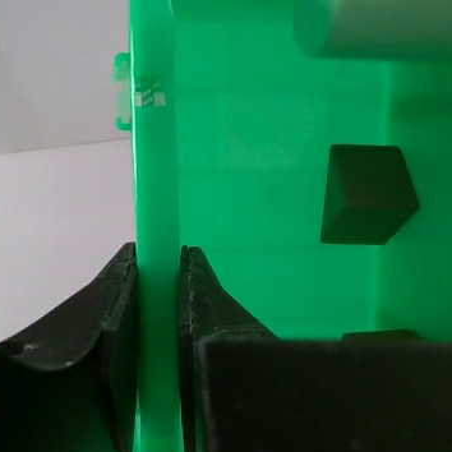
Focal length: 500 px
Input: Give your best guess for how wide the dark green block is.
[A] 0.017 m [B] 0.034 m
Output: B
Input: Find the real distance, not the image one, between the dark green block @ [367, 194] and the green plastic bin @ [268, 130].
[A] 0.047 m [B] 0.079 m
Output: A
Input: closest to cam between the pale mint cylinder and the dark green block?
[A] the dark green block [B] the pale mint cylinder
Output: B
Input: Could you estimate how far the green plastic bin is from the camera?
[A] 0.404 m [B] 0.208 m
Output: B
